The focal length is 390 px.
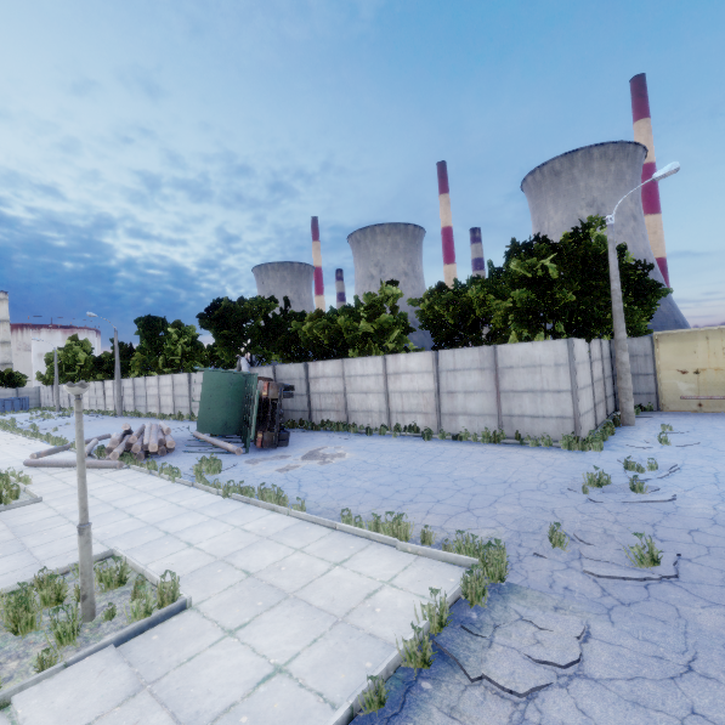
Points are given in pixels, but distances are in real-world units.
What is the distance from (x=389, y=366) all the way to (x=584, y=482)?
35.1 ft

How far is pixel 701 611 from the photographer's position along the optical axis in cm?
485

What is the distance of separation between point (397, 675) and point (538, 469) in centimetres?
840

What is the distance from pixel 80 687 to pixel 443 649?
156 inches

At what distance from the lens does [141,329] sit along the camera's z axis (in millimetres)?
43372

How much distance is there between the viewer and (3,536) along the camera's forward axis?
890 centimetres

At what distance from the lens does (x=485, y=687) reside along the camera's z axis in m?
3.95

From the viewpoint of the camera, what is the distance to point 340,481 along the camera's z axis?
1133 cm

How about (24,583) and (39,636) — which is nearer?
(39,636)

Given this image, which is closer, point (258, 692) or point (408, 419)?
point (258, 692)

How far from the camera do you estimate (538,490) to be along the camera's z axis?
949 centimetres

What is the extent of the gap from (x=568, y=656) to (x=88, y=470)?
666 inches

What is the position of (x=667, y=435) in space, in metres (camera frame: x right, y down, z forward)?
(11.05, 2.65, 14.23)

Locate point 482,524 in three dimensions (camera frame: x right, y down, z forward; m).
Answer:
(2.38, 3.21, 7.79)

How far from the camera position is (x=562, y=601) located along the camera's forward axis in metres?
5.21

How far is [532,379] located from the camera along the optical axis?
48.7 ft

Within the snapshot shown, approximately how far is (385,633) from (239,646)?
1778 mm

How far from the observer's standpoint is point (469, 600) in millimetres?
5167

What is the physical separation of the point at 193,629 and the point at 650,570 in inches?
255

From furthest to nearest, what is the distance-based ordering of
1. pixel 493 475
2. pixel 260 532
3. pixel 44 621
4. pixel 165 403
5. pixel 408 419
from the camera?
1. pixel 165 403
2. pixel 408 419
3. pixel 493 475
4. pixel 260 532
5. pixel 44 621

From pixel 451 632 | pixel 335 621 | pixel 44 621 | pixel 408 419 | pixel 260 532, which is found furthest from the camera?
pixel 408 419

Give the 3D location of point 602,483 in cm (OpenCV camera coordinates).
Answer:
(565, 286, 923)
